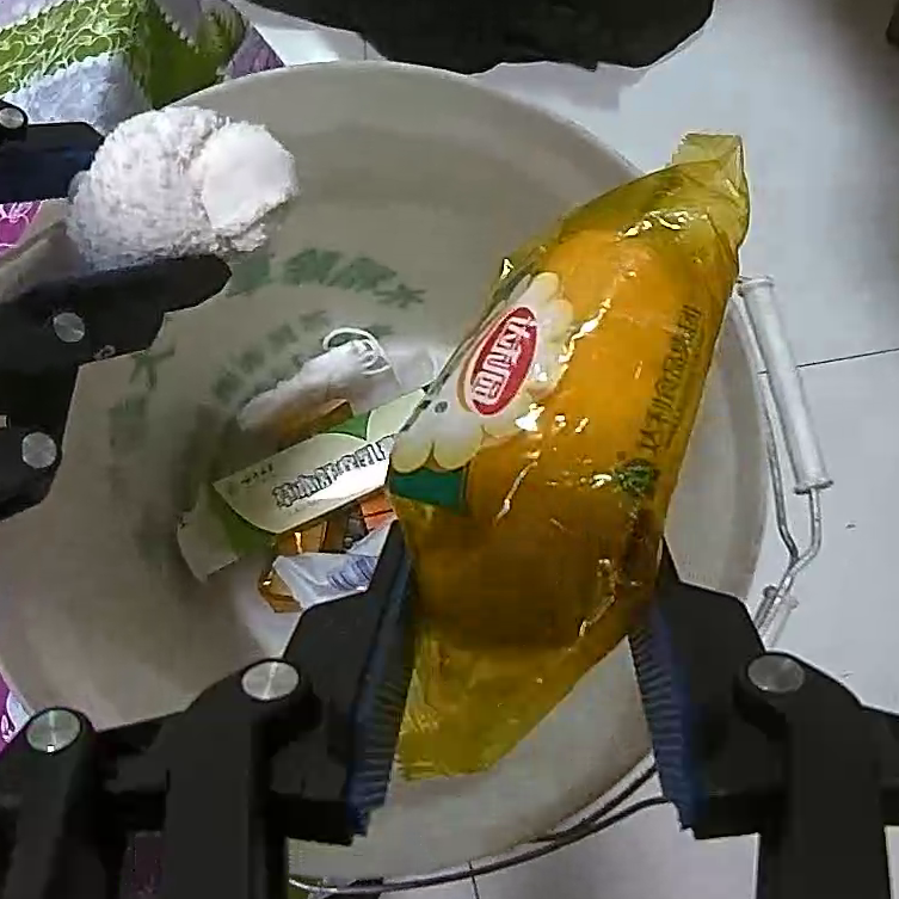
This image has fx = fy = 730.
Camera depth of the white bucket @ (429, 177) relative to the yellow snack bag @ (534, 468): farther.
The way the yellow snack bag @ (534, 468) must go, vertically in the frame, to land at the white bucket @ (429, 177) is up.
